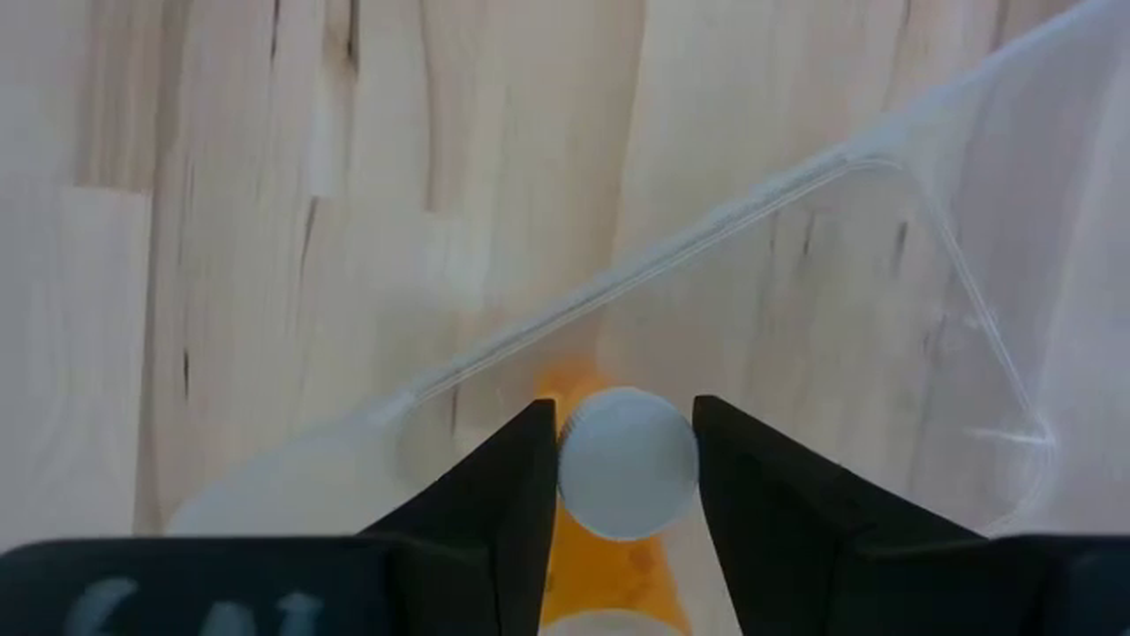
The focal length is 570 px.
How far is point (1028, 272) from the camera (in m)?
0.162
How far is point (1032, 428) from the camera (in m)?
0.166
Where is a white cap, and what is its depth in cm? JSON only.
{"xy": [629, 449], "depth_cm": 9.1}
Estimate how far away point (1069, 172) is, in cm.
15.9
